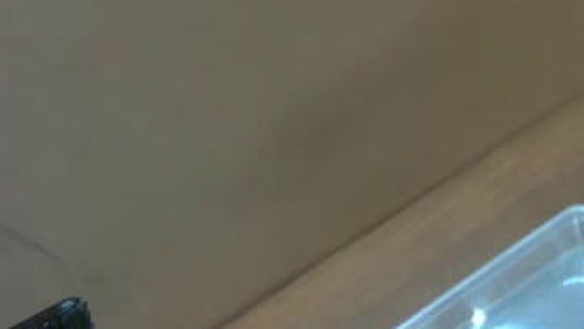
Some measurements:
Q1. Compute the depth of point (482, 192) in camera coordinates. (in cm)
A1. 67

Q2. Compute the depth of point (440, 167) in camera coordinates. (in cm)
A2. 70

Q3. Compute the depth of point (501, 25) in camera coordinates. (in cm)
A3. 57

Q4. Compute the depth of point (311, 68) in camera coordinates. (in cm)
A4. 53

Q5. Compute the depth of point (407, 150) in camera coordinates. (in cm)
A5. 65

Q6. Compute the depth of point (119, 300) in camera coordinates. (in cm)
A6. 65

